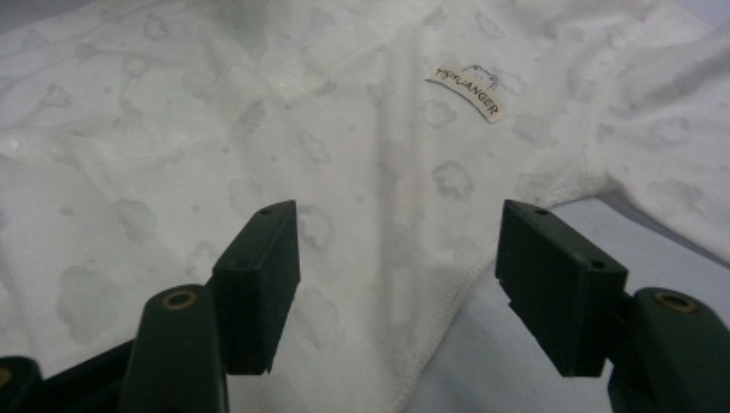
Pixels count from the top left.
**Question:** Tell me how far into the scene the small sewn label located at [467, 92] sits, measured from the camera. In cm, please. Round it.
**Answer:** 17 cm.

**Question:** distance from camera to pixel [550, 50]? In cm, please. Round it.
**Answer:** 18 cm.

**Question:** Camera-wise, the cloth located at [345, 110] or pixel [417, 381], which is closer?
**Answer:** Pixel [417, 381].

**Question:** What is the Euclidean distance between pixel [209, 141] and the small sewn label located at [467, 92]? In cm, please. Round it.
**Answer:** 12 cm.

